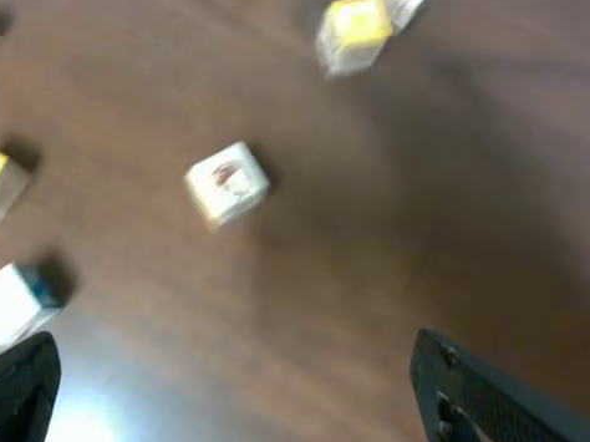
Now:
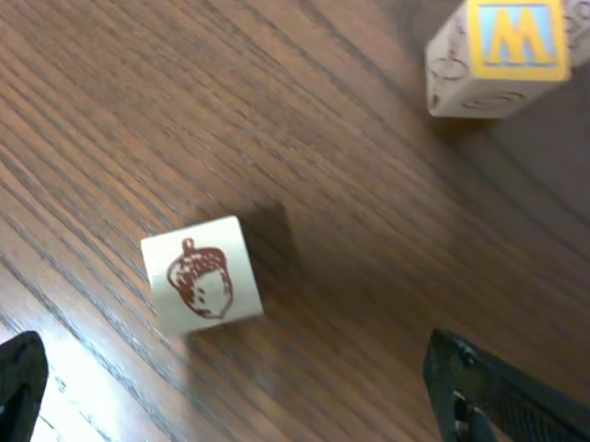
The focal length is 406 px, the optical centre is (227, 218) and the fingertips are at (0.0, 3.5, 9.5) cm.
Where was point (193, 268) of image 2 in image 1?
[224, 172]
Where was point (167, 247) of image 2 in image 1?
[206, 168]
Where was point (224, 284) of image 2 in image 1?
[245, 176]
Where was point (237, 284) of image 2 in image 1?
[253, 175]
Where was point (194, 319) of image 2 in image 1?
[232, 197]
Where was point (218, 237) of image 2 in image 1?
[235, 154]
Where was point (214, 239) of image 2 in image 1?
[233, 156]
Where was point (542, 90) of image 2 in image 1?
[380, 44]
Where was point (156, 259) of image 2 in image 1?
[199, 176]
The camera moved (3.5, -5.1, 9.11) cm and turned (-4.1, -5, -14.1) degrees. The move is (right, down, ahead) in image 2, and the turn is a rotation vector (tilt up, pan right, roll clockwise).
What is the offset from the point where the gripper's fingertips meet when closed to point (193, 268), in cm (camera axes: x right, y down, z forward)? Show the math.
In image 1: (224, 172)
Lens distortion: small
With the camera's turn undone = (224, 172) rotated by (4.1, 5, 14.1) degrees = (274, 147)
Parallax in y = 147 - 268 = -121 px
Pixels from centre = 147 - 218 = -71 px
Depth = (focal length * move down - pixels from centre * move ahead) / parallax = (406 * (-5.1) - (-71) * 9.11) / (-121) = (-2070.6 - (-646.81)) / (-121) = -1423.79 / (-121) = 11.8 cm
Right of the camera = (x - centre x) * depth / focal length = (193 - 227) * 11.8 / 406 = -1.0 cm
Down from the camera = (y - centre y) * depth / focal length = (268 - 218) * 11.8 / 406 = 1.5 cm
From the fingertips = (right, down, depth) - fingertips = (-1.0, 1.5, 11.8) - (0.0, 3.5, 9.5) = (-1.0, -2.0, 2.3) cm
Would the fingertips close on that exact spot? no
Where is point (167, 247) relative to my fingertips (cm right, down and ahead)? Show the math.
In image 1: (206, 168)
Lens distortion: small
With the camera's turn undone = (206, 168) rotated by (4.1, 5, 14.1) degrees = (258, 139)
Parallax in y = 139 - 247 = -108 px
Pixels from centre = 139 - 218 = -79 px
Depth = (focal length * move down - pixels from centre * move ahead) / parallax = (406 * (-5.1) - (-79) * 9.11) / (-108) = (-2070.6 - (-719.69)) / (-108) = -1350.91 / (-108) = 12.5 cm
Right of the camera = (x - centre x) * depth / focal length = (167 - 227) * 12.5 / 406 = -1.8 cm
Down from the camera = (y - centre y) * depth / focal length = (247 - 218) * 12.5 / 406 = 0.9 cm
From the fingertips = (right, down, depth) - fingertips = (-1.8, 0.9, 12.5) - (0.0, 3.5, 9.5) = (-1.8, -2.6, 3.0) cm
Would the fingertips close on that exact spot? no
